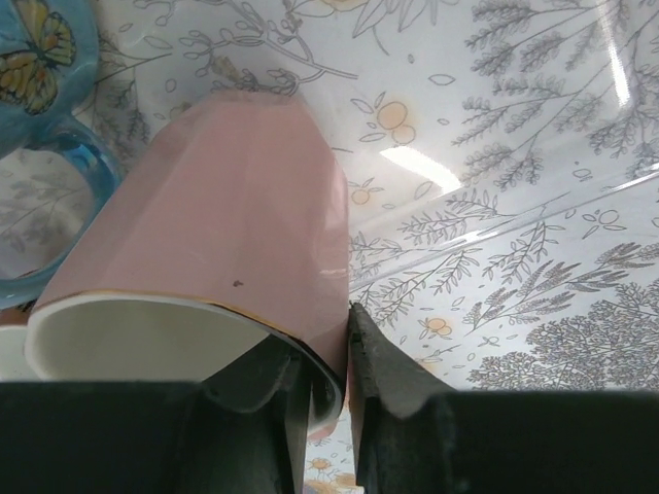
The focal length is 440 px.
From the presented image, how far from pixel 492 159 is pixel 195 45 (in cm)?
13.4

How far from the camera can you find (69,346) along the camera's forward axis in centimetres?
12.2

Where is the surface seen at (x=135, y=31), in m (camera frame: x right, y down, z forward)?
(-0.078, -0.087, 0.178)

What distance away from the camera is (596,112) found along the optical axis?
0.578ft

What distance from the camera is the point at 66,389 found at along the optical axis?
34mm

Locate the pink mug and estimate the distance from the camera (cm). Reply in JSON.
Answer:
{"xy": [226, 237], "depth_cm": 10.6}

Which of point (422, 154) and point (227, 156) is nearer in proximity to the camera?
point (227, 156)

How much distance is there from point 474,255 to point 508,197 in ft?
0.122

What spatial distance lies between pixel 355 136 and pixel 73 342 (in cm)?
13.3

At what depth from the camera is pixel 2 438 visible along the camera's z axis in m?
0.032

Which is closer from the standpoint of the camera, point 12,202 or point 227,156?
point 227,156

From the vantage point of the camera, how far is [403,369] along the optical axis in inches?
3.34

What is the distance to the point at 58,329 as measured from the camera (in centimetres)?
11.5

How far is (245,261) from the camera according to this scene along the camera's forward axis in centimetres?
10.4

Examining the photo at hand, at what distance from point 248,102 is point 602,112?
0.140m

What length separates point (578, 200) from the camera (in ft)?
0.659

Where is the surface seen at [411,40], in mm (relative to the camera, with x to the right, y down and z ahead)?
(31, -79, 168)

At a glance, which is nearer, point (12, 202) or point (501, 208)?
point (501, 208)
